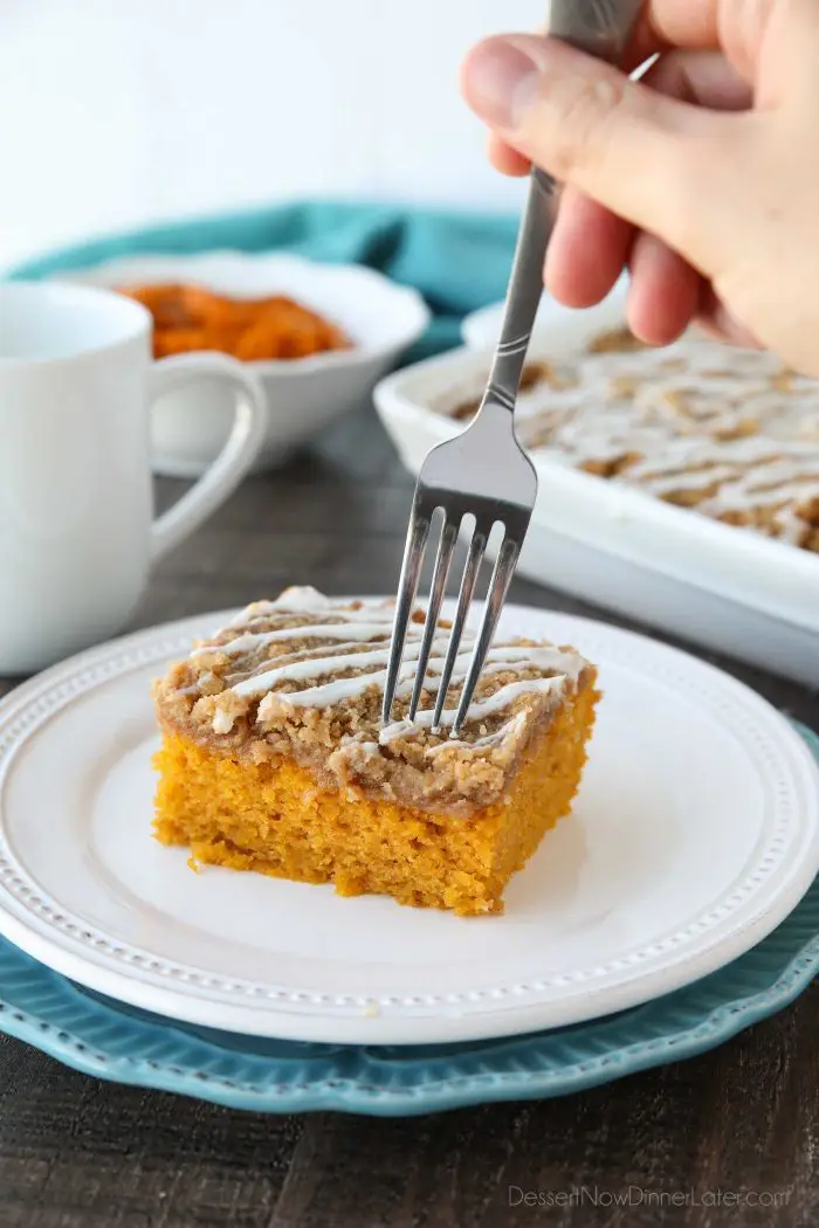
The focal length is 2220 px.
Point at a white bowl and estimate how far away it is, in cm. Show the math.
Position in the image: (281, 381)
Opposite edges: (159, 402), (428, 315)
Size in pixels = sqrt((428 - 159)^2 + (402 - 315)^2) = 283 px
Real size: about 9.6 cm
Distance = focal length * real size / size in pixels = 2220 * 9.6 / 283 = 75.3 cm
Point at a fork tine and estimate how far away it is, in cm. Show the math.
Position in the image: (405, 600)
Opposite edges: (386, 723), (418, 499)
Size in pixels = sqrt((418 - 386)^2 + (723 - 499)^2) = 226 px
Real size: about 5.0 cm
Distance = focal length * real size / size in pixels = 2220 * 5.0 / 226 = 49.1 cm
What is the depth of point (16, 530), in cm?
57.5
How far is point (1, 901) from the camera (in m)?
0.46
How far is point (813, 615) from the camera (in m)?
0.57
